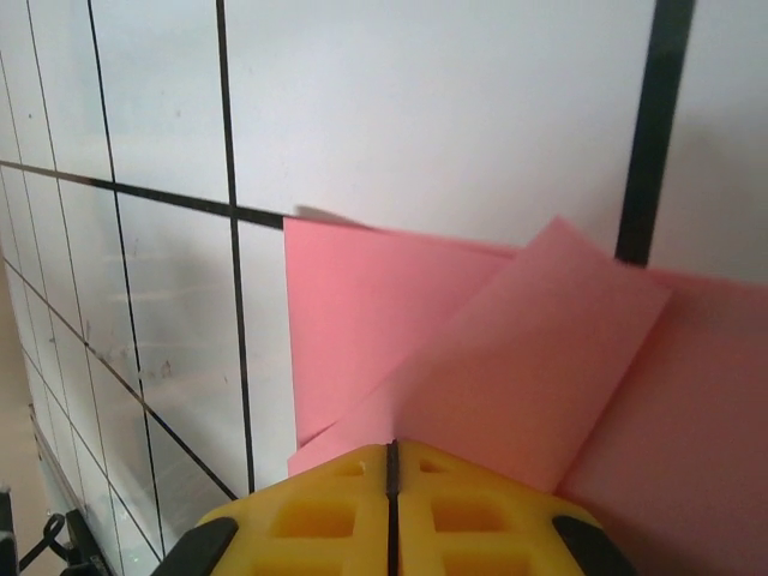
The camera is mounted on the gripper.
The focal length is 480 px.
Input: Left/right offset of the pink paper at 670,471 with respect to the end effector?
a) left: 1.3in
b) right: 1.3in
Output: b) right: 1.3in
